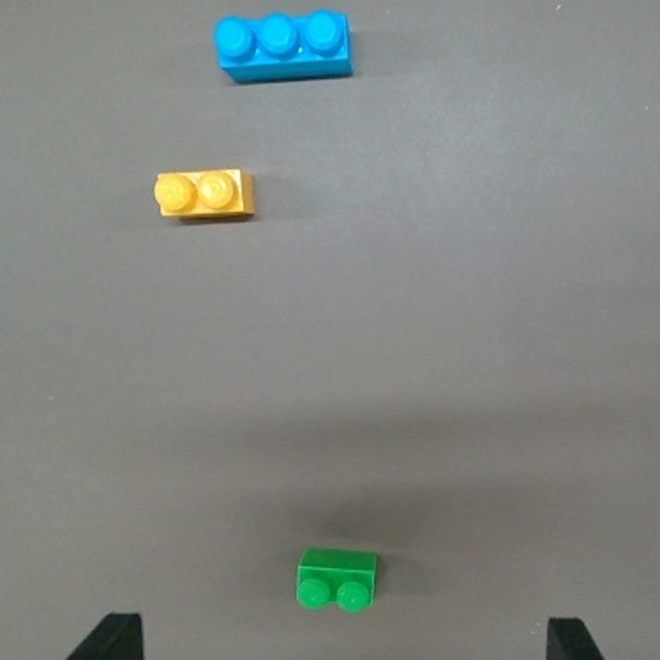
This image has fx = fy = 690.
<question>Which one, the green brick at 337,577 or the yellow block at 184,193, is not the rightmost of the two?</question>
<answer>the yellow block</answer>
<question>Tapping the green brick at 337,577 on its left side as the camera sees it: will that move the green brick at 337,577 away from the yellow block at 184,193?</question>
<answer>yes</answer>
